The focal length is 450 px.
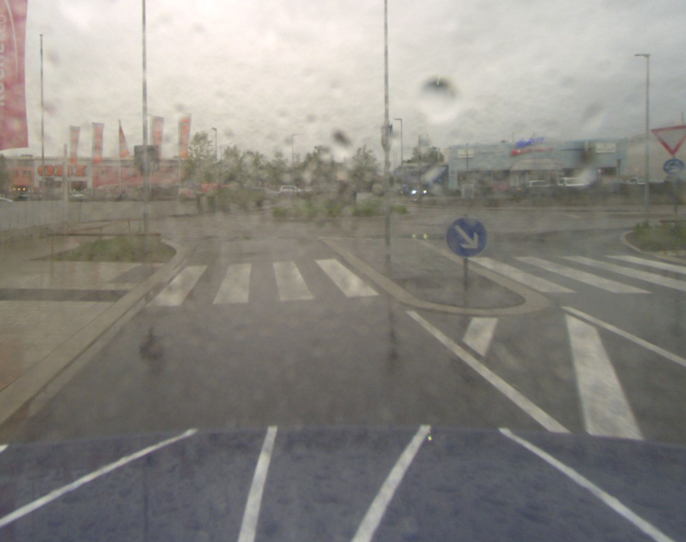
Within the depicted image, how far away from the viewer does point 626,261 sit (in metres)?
10.8

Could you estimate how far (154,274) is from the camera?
9.56 metres

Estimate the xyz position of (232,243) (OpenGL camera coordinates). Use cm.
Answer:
(-382, 92, -1494)

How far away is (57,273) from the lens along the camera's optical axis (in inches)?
363

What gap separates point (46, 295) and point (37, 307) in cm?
101

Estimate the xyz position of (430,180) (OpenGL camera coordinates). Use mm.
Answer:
(11590, 12670, -63709)

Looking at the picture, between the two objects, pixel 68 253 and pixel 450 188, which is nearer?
pixel 68 253

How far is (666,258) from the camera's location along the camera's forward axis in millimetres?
10944

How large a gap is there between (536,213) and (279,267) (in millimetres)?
20841

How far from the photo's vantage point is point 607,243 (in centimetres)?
1380

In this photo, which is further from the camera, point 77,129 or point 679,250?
point 77,129

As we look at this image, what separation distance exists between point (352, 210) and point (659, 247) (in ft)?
48.8

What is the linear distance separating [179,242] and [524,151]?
50.0 metres

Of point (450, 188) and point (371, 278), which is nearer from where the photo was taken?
point (371, 278)

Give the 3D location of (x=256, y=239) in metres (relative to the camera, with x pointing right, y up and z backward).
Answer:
(-3.25, 1.13, -16.22)

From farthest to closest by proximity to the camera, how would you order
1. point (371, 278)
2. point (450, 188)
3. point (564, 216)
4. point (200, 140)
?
1. point (200, 140)
2. point (450, 188)
3. point (564, 216)
4. point (371, 278)

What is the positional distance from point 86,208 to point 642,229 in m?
47.7

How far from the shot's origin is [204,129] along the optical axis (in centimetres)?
6273

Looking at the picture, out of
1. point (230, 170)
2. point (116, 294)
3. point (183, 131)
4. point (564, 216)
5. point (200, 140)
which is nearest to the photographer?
point (116, 294)

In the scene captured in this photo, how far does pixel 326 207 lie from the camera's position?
25.2 metres

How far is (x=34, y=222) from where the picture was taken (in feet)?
49.1

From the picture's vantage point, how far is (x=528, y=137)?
55.8 metres

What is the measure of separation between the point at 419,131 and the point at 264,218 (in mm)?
23290
